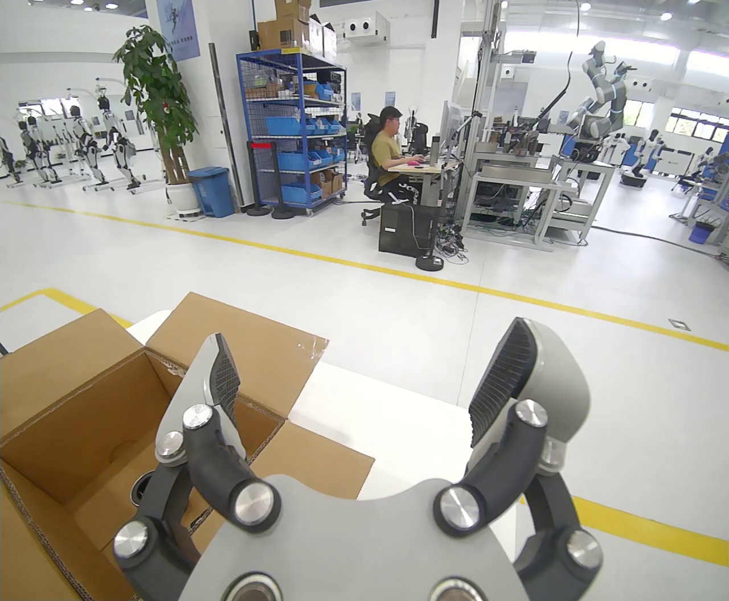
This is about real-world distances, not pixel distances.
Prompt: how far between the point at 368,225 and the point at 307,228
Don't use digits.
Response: sixty-nine centimetres

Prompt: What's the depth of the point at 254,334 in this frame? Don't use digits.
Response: forty-two centimetres

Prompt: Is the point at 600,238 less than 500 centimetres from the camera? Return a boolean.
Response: true

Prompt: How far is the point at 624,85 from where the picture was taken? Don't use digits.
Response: two hundred fifty-seven centimetres

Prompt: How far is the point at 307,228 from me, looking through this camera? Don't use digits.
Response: three hundred five centimetres

